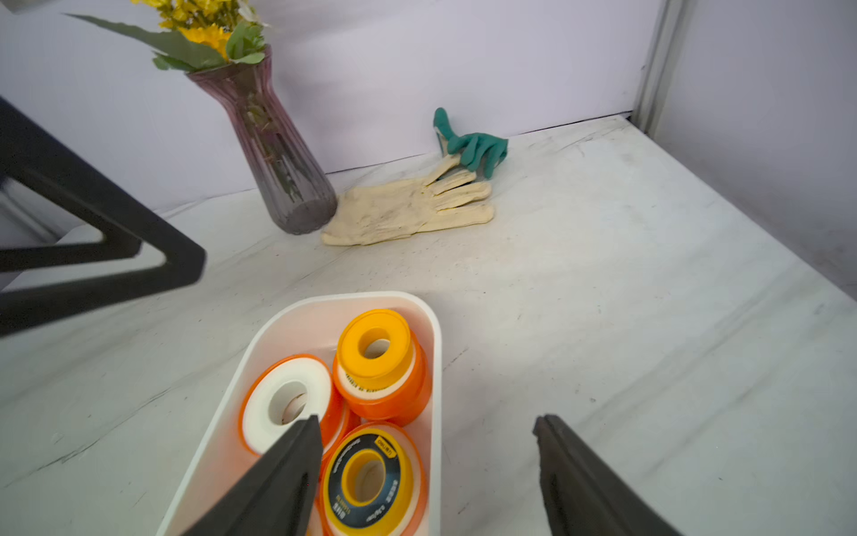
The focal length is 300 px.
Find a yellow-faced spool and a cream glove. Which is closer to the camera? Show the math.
Yellow-faced spool: at (373, 481), depth ~ 19.9 cm
Cream glove: at (391, 211), depth ~ 45.2 cm
Comparison: 19.9 < 45.2
Answer: yellow-faced spool
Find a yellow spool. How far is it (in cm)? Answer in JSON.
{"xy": [379, 324], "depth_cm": 24.2}
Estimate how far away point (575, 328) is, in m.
0.284
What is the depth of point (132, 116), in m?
0.503
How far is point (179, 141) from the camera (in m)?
0.532
